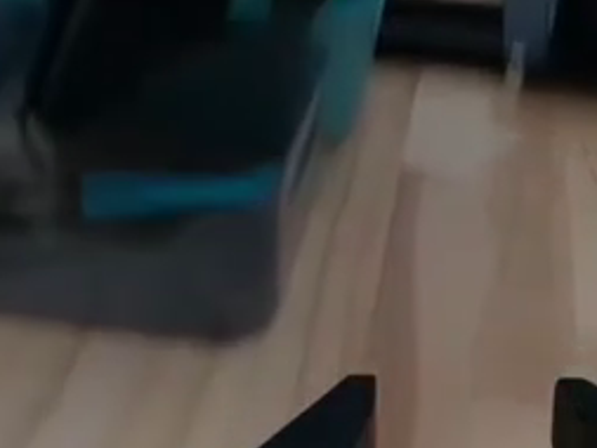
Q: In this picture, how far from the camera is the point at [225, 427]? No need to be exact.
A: 0.30 m
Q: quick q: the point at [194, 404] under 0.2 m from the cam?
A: No
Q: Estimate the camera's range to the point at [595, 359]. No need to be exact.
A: 0.31 m
